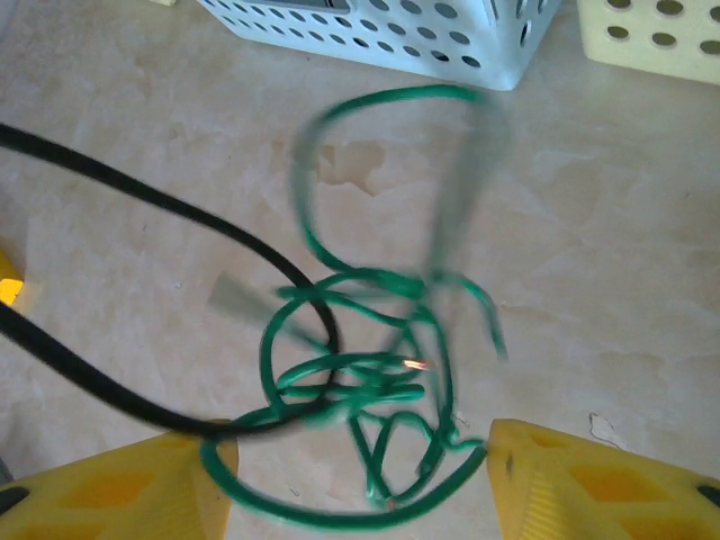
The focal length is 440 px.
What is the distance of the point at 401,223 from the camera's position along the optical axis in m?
0.205

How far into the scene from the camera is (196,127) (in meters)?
0.290

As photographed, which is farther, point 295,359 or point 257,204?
point 257,204

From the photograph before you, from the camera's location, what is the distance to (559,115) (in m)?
0.181

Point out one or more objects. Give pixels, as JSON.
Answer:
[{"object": "black wire", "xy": [160, 199]}]

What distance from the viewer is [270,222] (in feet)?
0.794

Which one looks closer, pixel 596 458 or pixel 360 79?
pixel 596 458

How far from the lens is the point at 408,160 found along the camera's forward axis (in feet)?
0.689

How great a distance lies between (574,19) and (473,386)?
160mm

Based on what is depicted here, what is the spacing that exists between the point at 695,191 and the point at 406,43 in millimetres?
125

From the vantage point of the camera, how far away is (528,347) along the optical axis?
16.8 centimetres

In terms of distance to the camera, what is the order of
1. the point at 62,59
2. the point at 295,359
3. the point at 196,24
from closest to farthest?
the point at 295,359 → the point at 196,24 → the point at 62,59

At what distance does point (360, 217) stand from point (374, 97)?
2.57 inches

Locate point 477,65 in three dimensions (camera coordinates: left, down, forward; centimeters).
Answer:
(-4.8, -8.6, 18.1)

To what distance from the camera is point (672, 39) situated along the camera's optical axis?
0.477 ft

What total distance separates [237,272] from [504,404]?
0.154 m

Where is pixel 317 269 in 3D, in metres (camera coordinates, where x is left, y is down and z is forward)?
(0.021, -0.003, 0.221)

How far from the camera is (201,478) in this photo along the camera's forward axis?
0.074 m
